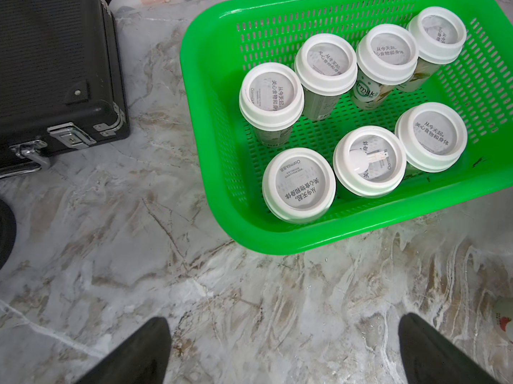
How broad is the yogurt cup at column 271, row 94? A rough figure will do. around 0.07m
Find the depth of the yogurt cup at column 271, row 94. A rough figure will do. around 0.25m
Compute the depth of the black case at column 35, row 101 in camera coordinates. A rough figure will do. around 0.26m
